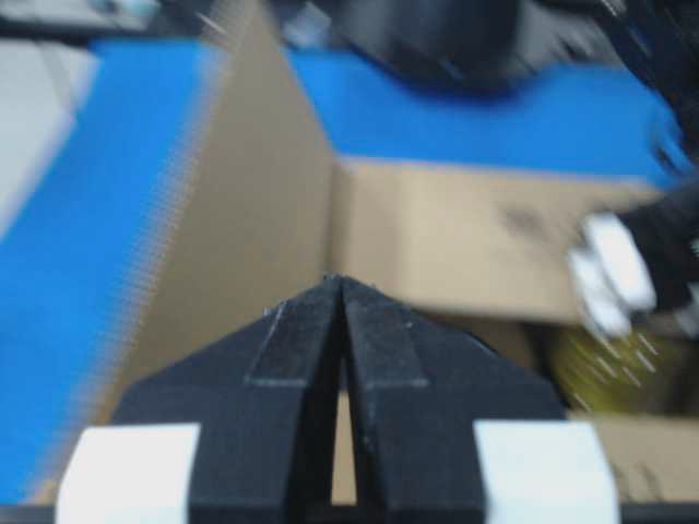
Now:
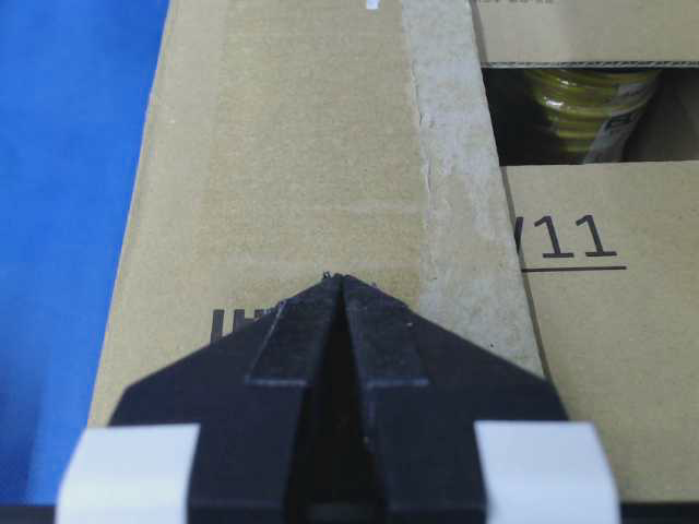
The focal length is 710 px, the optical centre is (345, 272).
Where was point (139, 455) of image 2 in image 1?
on the gripper
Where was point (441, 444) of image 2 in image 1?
on the gripper
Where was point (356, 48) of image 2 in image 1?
hidden
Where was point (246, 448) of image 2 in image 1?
on the gripper
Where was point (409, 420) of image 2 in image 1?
on the gripper
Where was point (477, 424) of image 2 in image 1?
on the gripper
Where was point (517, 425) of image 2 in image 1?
on the gripper
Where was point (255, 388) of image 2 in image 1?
on the gripper
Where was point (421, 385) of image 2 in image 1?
on the gripper
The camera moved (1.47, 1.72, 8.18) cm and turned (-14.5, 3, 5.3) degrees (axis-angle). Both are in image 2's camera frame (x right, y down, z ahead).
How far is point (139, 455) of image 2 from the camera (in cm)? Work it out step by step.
Match in image 1: it moves with the camera, so can't triangulate
Estimated depth ≈ 7.3 cm
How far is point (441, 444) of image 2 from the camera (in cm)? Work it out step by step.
Match in image 1: it moves with the camera, so can't triangulate
Estimated depth ≈ 7.6 cm
